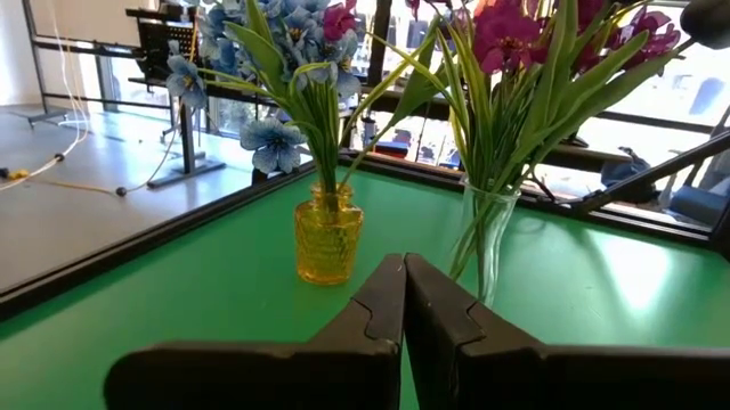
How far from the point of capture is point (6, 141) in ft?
10.884

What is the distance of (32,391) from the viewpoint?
0.818ft

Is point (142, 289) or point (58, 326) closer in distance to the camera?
point (58, 326)

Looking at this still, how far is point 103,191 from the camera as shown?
265.5cm

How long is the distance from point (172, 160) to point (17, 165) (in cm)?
107.9

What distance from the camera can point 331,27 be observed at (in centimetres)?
25.8

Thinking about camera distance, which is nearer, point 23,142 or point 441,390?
point 441,390

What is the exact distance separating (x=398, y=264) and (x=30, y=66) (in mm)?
5405

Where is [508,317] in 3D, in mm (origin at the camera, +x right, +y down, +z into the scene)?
(147, 115, 389)

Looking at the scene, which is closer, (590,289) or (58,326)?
(58,326)

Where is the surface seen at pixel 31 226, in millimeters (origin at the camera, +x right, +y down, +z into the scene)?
(-1950, 101, 2114)

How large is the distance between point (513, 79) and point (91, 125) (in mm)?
4947

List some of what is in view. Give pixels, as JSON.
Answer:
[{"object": "squat yellow glass vase", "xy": [327, 237]}, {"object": "clear glass vase", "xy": [485, 246]}]

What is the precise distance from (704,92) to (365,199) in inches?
144.55

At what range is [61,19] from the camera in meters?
3.621

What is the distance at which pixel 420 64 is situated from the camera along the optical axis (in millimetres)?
269

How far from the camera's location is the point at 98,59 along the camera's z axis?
3908 mm

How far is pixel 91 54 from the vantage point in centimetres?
383.5
